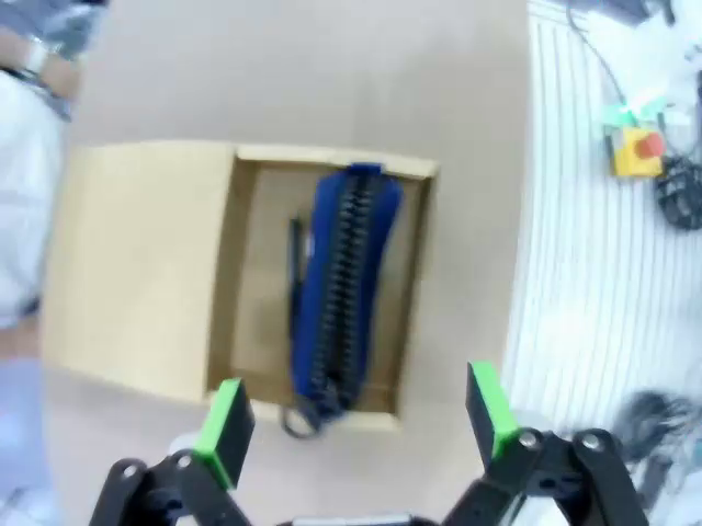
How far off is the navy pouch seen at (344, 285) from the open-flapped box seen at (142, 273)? approximately 19.3 centimetres
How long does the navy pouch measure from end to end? approximately 21.9 centimetres
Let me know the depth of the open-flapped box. approximately 33.7 centimetres
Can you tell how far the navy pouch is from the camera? approximately 31.1 centimetres
